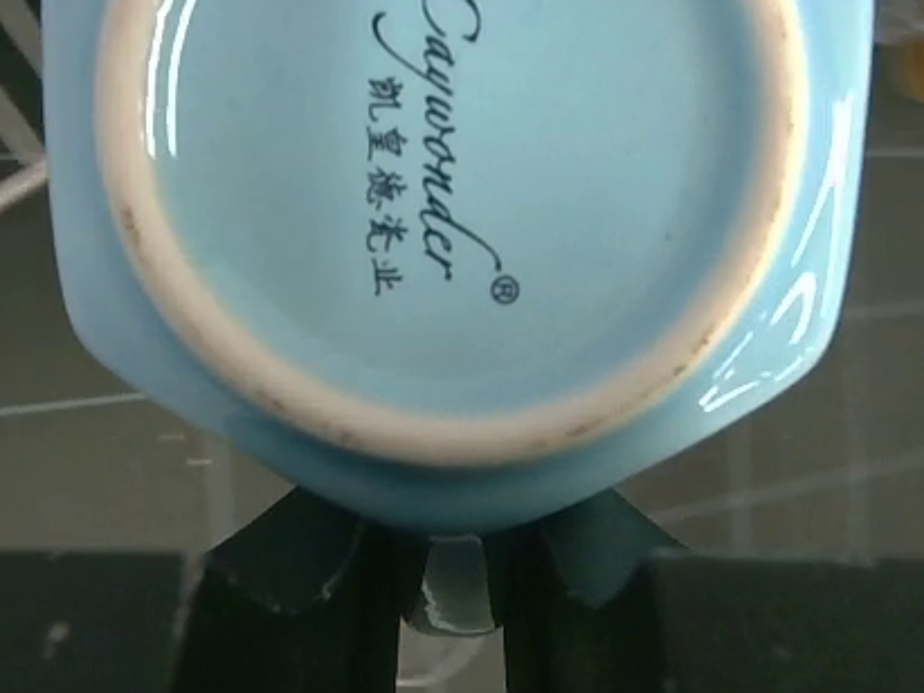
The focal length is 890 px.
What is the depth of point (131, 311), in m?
0.07
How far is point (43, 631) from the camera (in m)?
0.03
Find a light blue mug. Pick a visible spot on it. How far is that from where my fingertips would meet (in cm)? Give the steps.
Where the fingertips would meet: pixel (449, 408), depth ~ 14.9 cm
Light blue mug: pixel (455, 64), depth ~ 6.9 cm
Forward = object depth - fingertip depth = 6.9 - 14.9 = -8.0 cm
Right of the fingertips ~ 0.2 cm
Down from the fingertips ~ -3.7 cm
Distance = sqrt(forward**2 + right**2 + down**2) = sqrt((-8.0)**2 + 0.2**2 + (-3.7)**2) = 8.8 cm
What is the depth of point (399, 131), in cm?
7.0
